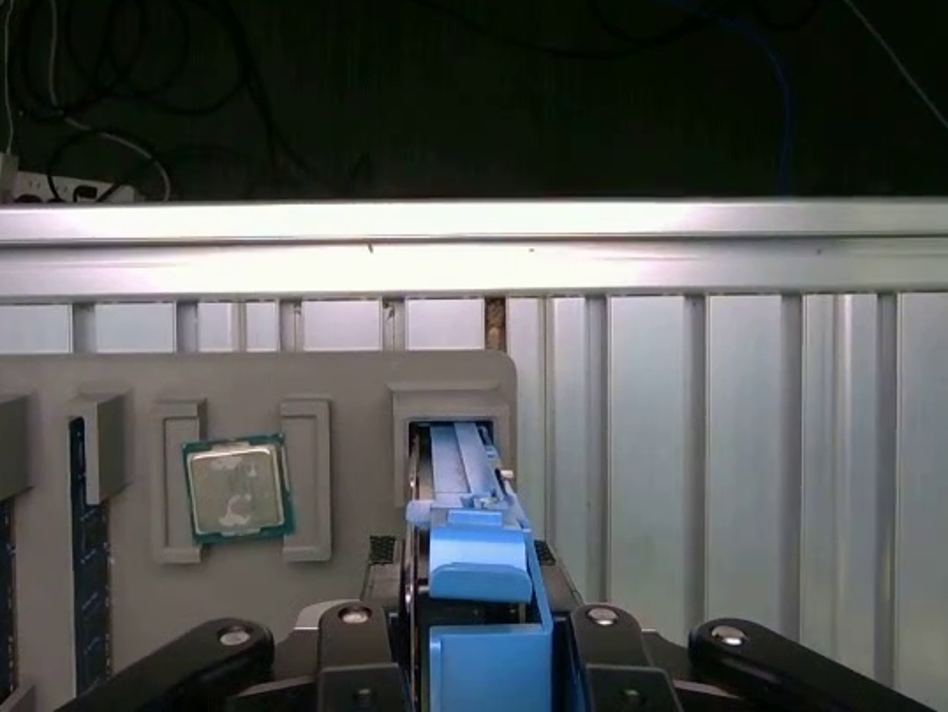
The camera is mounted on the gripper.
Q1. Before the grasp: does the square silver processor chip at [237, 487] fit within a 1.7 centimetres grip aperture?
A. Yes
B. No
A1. B

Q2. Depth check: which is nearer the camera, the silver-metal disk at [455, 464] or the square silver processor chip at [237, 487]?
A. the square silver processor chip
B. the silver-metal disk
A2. B

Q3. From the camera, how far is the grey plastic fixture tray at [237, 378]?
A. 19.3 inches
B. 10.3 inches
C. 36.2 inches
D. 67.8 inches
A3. B

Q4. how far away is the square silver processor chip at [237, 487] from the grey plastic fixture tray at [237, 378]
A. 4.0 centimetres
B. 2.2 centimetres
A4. A

